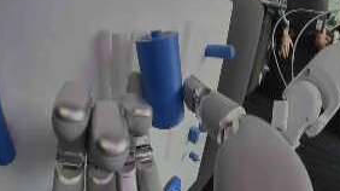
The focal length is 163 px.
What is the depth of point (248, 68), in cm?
57.1
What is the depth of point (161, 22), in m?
0.159
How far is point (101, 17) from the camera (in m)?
0.111
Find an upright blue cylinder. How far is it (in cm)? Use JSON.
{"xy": [162, 75], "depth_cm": 11.7}
